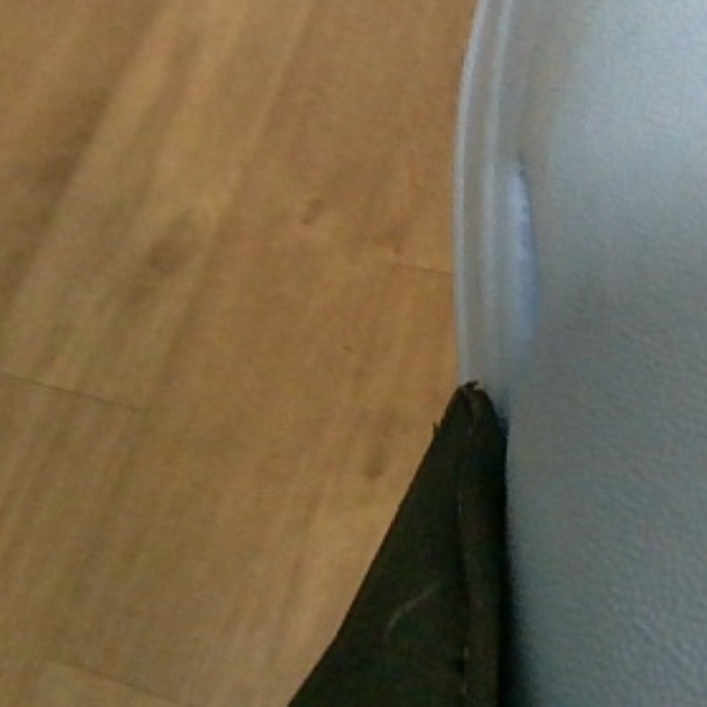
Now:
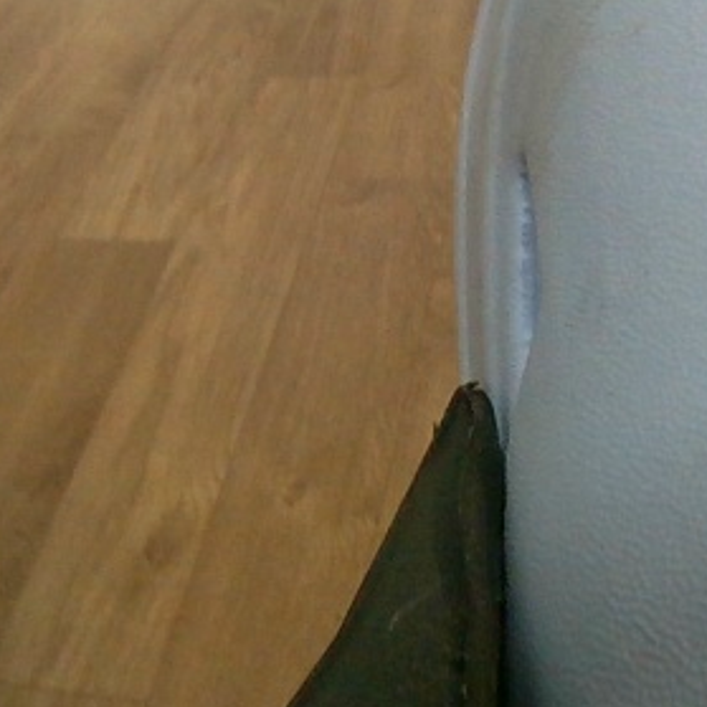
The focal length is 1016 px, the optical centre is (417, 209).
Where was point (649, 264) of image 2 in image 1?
moved
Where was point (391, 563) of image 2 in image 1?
on the gripper
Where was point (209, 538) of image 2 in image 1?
[217, 250]
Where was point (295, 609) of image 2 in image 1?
[303, 335]
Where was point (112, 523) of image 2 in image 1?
[117, 224]
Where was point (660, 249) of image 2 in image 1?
moved
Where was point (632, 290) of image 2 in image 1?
moved
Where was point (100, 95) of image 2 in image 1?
out of view
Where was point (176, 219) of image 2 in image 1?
out of view
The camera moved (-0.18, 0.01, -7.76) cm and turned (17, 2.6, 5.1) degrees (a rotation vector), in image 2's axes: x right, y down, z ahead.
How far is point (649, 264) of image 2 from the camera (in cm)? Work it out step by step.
Match in image 1: it moved, so can't triangulate
Depth by eye ≈ 7.5 cm
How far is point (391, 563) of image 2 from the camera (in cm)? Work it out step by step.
Match in image 1: it moves with the camera, so can't triangulate
Depth by eye ≈ 6.8 cm
